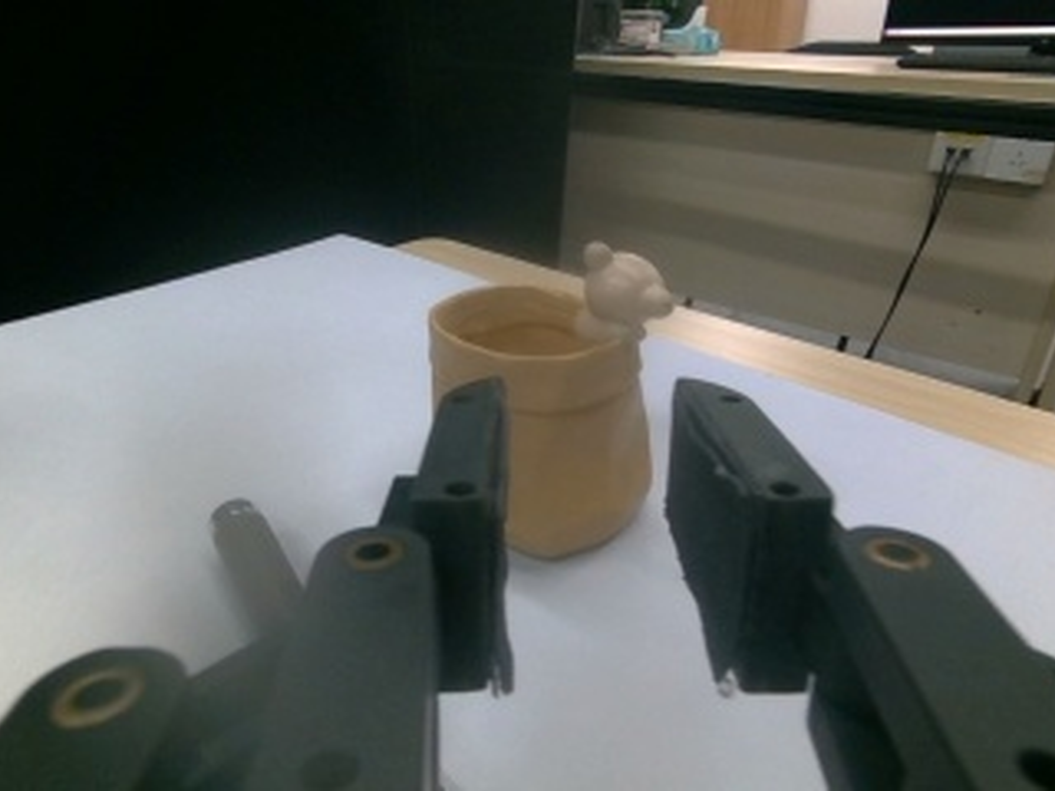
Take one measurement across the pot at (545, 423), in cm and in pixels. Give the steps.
Actual span ≈ 10.8 cm
Opposite edges: (531, 285), (552, 558)
Span in pixels = √((552 - 531)² + (558 - 285)²) = 274 px
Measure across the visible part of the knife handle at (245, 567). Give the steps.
Actual span ≈ 2.1 cm
Opposite edges: (224, 577), (281, 551)
Span in pixels = √((281 - 224)² + (577 - 551)²) = 63 px
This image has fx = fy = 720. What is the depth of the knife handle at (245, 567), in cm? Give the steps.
Depth = focal length · actual span / span in pixels = 720 · 2.1 / 63 = 24.0 cm
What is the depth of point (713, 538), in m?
0.080
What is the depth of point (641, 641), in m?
0.225
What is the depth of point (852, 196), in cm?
134.5
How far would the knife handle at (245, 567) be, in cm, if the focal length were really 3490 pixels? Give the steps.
Depth = focal length · actual span / span in pixels = 3490 · 2.1 / 63 = 116.3 cm
